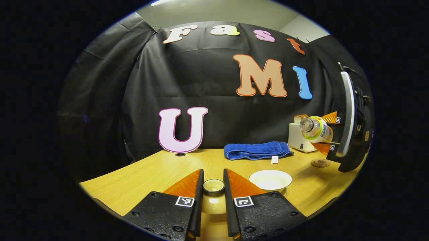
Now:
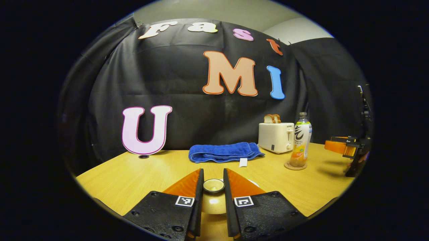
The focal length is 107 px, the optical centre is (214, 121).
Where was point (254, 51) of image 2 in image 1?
[277, 51]
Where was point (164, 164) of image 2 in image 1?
[200, 162]
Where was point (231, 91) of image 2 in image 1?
[262, 92]
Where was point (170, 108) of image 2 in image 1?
[206, 109]
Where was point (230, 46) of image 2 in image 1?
[255, 48]
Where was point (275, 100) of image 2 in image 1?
[304, 100]
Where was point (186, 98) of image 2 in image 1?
[221, 100]
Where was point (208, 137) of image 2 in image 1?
[242, 136]
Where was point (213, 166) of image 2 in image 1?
[248, 163]
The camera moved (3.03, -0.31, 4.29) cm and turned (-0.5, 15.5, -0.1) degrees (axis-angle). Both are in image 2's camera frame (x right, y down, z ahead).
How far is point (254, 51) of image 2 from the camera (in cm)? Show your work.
In image 1: (277, 51)
Lens distortion: too large to triangulate
Depth by eye: about 64.1 cm
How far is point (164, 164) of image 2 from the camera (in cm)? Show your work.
In image 1: (200, 162)
Lens distortion: too large to triangulate
Depth by eye: about 37.9 cm
